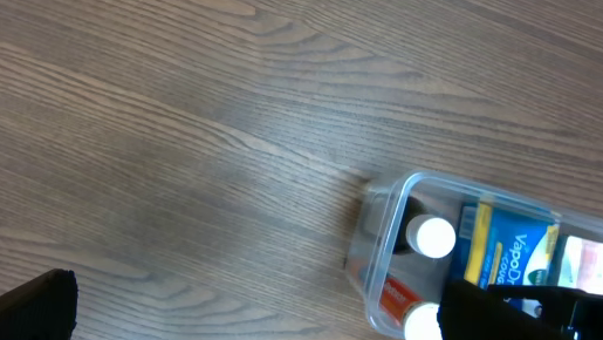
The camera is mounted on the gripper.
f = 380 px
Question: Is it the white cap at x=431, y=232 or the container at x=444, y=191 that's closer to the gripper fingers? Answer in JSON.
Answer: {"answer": "white cap"}

